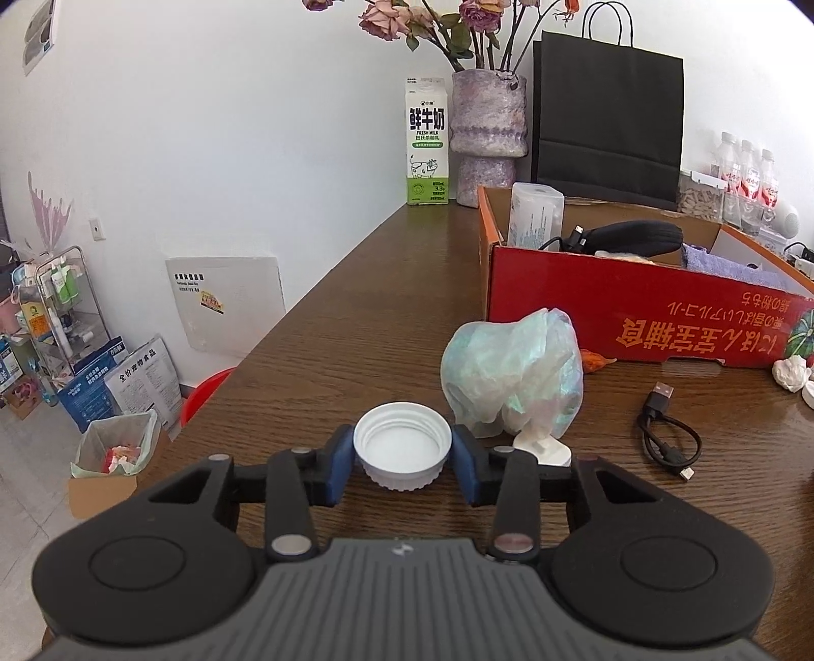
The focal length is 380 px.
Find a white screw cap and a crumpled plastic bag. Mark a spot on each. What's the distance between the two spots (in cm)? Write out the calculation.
White screw cap: at (402, 448), depth ≈ 13.9 cm
Crumpled plastic bag: at (514, 377), depth ≈ 15.0 cm
Difference in the image plane ≈ 5.2 cm
Depth difference = 15.0 - 13.9 = 1.1 cm
Straight-line distance = √(difference in the image plane² + depth difference²) = √(5.2² + 1.1²) = 5.3 cm
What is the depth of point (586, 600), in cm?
4.1
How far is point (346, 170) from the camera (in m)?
0.742
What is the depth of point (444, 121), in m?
0.568
